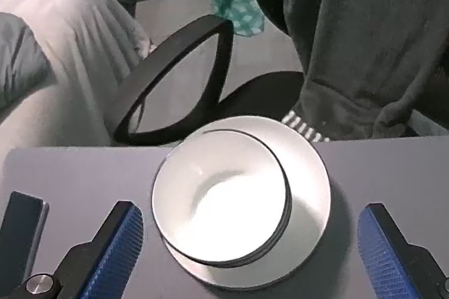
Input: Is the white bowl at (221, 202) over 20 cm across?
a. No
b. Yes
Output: a. No
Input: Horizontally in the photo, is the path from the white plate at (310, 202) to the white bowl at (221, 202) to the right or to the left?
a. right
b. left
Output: b. left
